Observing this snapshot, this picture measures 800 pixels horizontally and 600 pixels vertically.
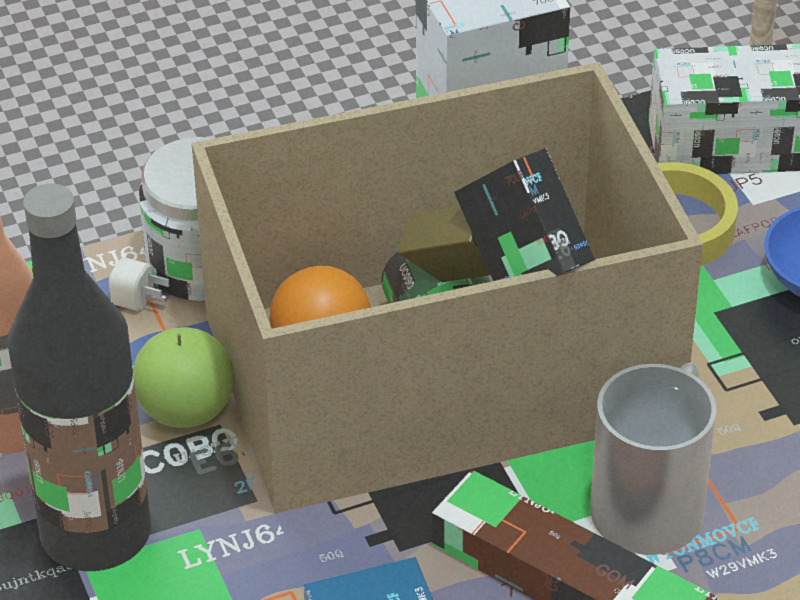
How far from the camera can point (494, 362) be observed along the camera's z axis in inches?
65.98

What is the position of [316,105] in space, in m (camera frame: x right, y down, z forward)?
(-0.116, -0.270, 3.477)

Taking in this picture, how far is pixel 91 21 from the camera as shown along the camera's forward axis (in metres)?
3.615

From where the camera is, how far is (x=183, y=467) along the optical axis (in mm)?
1747

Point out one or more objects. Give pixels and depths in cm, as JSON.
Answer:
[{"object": "charger", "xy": [134, 284], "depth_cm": 183.5}, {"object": "mug", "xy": [651, 479], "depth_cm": 163.4}]

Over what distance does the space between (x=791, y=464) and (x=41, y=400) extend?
1.737 feet

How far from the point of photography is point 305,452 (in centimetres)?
168.2

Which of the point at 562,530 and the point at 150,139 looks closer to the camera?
the point at 562,530

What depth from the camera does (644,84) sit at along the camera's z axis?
3503 mm

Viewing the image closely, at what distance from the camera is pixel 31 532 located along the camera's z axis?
1706mm

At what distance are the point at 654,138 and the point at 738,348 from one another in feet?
0.743

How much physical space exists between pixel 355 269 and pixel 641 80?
172.1 centimetres

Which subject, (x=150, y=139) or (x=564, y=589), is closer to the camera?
(x=564, y=589)

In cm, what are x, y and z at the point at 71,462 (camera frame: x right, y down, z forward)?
(-21.0, 10.4, 160.4)

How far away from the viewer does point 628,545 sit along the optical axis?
1685 mm

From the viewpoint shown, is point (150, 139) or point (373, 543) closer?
point (373, 543)

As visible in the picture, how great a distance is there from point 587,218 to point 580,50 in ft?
5.601

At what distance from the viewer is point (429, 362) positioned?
5.437ft
